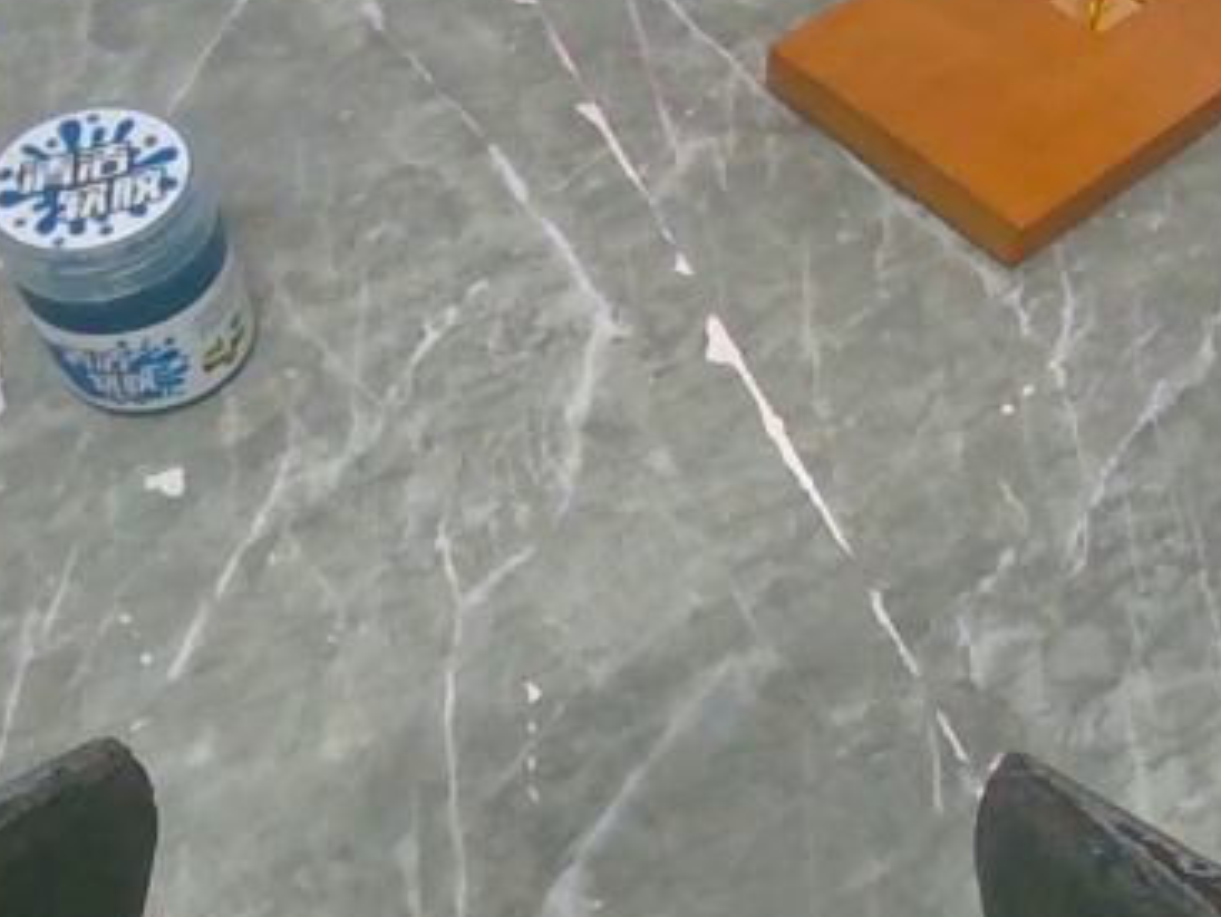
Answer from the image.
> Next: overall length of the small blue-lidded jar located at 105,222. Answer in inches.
3.5 in
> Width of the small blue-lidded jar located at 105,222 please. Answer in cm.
6.1 cm
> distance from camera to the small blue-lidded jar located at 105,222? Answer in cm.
40.2 cm
